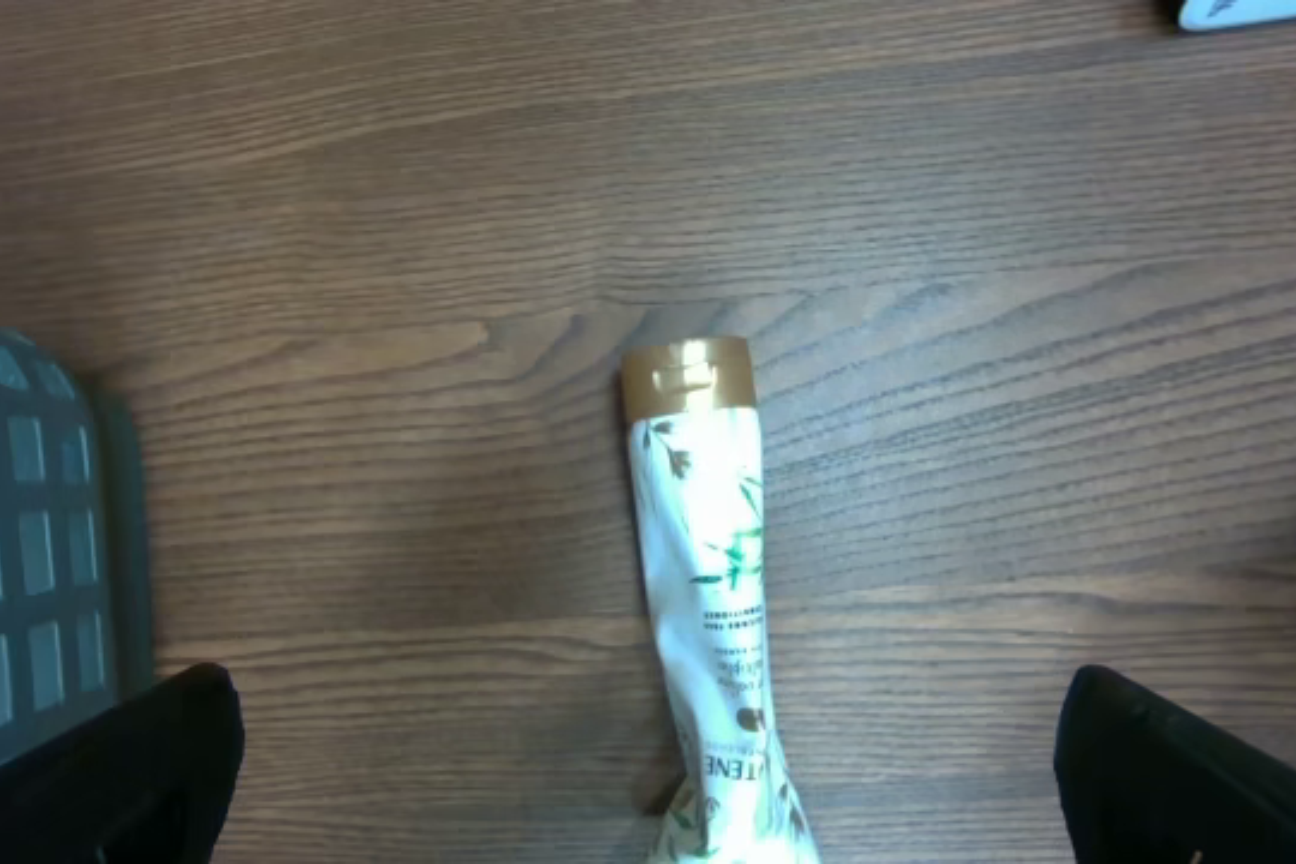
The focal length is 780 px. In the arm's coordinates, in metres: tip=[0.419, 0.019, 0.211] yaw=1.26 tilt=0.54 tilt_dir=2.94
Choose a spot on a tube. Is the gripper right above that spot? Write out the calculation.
Tube: at (735, 819)
Going straight down, the gripper lands at: (664, 575)
Gap right in the picture ≈ 0.024 m
Gap up in the picture ≈ -0.076 m
Picture right, in the arm's axes = (cos(yaw), sin(yaw)) = (cos(1.26), sin(1.26)) = (0.306, 0.952)
Picture up, in the arm's axes = (-sin(yaw), cos(yaw)) = (-0.952, 0.306)
Move = gap right · picture right + gap up · picture up = 0.024 · (0.306, 0.952) + (-0.076) · (-0.952, 0.306) = (0.080, 0.000) m
Target = tip + move = (0.419, 0.019) + (0.080, 0.000) = (0.499, 0.019) m
Length of the move = √(0.080² + 0.000²) = 0.080 m
Lined up (within 0.02 m)? 0.080 ≥ 0.02, so no
